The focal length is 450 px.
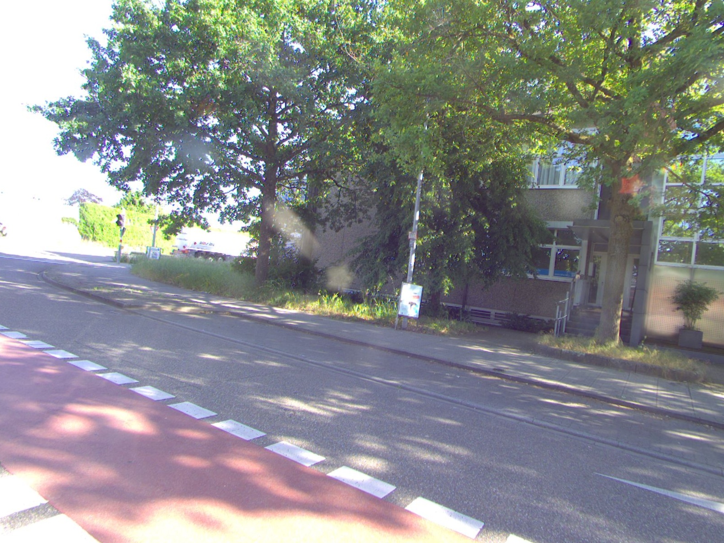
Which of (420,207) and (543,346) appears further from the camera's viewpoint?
(420,207)

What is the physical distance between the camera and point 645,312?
15.9 metres

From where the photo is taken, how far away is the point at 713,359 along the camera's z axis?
12307 mm

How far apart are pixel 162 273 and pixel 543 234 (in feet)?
49.9

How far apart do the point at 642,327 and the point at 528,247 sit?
14.0 ft

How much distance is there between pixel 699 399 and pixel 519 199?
8.35m

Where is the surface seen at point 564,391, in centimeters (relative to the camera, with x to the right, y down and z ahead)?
(341, 194, 727)

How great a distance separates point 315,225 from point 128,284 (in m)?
11.4

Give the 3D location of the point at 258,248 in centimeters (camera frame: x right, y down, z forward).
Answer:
(-456, -96, 2026)

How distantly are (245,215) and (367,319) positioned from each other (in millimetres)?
10743

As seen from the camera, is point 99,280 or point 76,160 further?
point 99,280

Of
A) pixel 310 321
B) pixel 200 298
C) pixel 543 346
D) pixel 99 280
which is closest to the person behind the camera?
pixel 543 346

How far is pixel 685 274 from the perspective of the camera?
1547 centimetres

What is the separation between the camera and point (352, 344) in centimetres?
977

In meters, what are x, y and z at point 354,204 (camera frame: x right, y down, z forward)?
(-0.36, -3.48, 24.37)

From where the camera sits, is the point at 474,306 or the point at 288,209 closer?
the point at 474,306

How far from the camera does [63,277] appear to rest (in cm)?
1684

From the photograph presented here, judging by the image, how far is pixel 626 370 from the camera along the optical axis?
8.97 meters

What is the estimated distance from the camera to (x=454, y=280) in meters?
14.1

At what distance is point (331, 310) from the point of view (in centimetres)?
1369

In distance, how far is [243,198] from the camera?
66.7ft

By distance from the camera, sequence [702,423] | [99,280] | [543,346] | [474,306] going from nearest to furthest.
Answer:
[702,423]
[543,346]
[99,280]
[474,306]

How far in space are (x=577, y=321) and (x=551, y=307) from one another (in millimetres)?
2920
